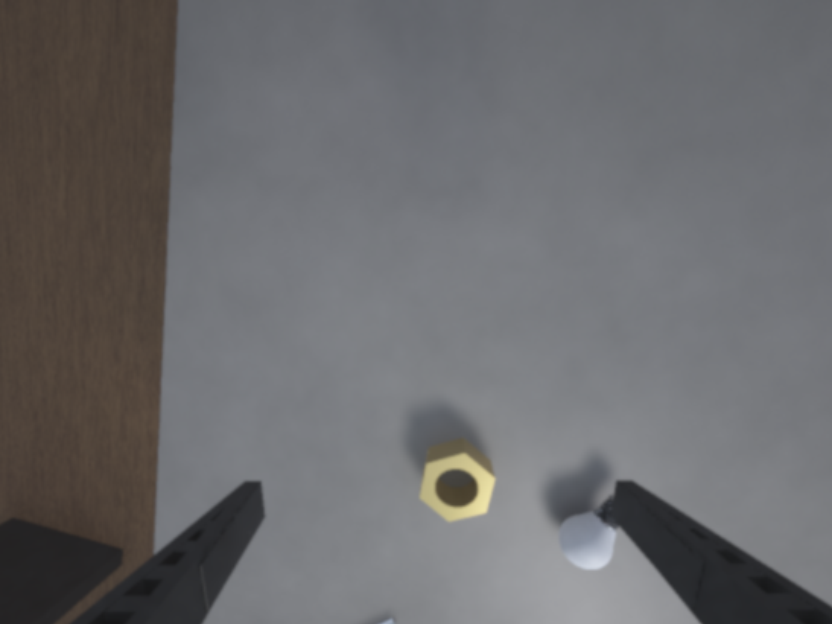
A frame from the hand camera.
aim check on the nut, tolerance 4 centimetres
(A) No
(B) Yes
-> A
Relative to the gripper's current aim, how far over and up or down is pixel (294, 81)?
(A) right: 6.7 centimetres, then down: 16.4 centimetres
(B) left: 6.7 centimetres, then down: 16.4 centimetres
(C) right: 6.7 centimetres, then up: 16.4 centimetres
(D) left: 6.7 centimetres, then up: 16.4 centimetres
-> D
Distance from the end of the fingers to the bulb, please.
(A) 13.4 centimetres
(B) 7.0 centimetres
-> A
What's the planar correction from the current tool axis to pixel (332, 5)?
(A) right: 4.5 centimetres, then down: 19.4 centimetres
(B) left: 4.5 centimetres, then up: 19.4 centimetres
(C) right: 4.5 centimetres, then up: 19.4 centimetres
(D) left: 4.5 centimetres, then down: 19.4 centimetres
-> B
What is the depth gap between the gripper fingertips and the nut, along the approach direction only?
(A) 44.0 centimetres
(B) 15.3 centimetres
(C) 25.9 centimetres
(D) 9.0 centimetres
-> D
